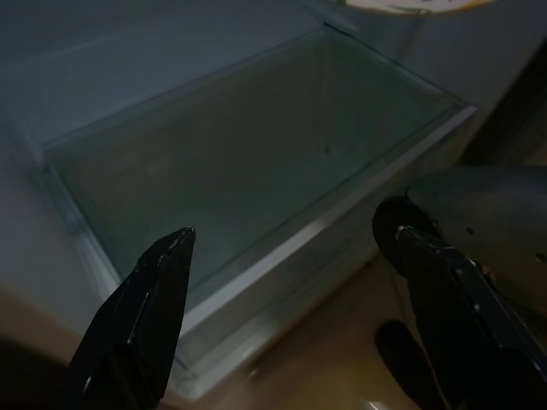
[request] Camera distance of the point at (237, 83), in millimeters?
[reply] 489 millimeters.
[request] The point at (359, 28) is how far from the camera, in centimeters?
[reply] The depth is 48.9 centimeters.
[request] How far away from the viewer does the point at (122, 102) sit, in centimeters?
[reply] Depth: 42.0 centimeters.
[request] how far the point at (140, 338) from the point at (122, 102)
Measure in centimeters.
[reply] Somewhere around 41.3 centimeters.
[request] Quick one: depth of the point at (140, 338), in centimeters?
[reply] 6.9 centimeters or so.
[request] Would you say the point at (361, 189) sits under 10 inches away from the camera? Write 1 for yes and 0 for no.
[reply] 0
